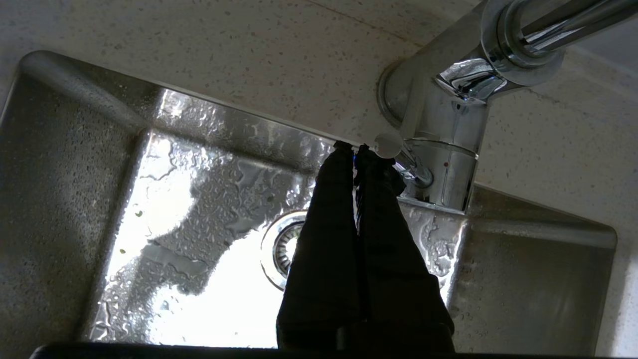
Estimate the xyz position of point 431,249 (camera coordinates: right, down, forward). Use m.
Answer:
(0.165, 0.095, 0.481)

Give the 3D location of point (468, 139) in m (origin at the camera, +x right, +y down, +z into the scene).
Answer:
(0.080, -0.024, 0.174)

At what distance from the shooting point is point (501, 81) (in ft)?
0.49

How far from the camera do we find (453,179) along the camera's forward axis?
0.576 ft

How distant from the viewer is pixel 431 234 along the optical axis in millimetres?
480

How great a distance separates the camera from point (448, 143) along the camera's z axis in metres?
0.17

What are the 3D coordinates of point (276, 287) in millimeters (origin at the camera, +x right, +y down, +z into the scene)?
(-60, 140, 445)

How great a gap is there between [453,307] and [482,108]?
0.38 meters

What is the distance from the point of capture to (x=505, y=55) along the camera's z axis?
5.44 inches

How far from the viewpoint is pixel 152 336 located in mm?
417

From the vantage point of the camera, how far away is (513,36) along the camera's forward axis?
0.13 m

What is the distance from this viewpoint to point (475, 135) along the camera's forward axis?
0.18 meters

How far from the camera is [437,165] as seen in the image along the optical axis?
174 millimetres
